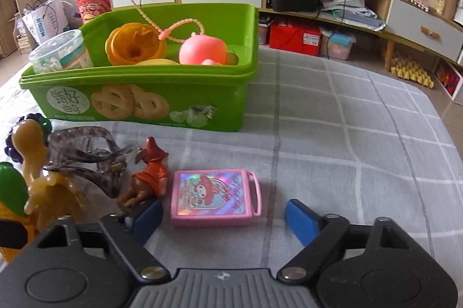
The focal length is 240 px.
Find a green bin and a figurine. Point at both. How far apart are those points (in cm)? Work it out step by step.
Green bin: at (190, 96), depth ≈ 18.2 cm
Figurine: at (149, 183), depth ≈ 15.2 cm
Difference across the image ≈ 6.7 cm
Depth difference = 18.2 − 15.2 = 3.0 cm
Total distance = √(difference across the image² + depth difference²) = √(6.7² + 3.0²) = 7.3 cm
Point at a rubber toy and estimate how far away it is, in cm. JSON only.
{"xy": [134, 43], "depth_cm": 28.4}
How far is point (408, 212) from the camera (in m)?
0.148
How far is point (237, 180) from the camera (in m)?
0.160
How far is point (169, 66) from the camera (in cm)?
16.3
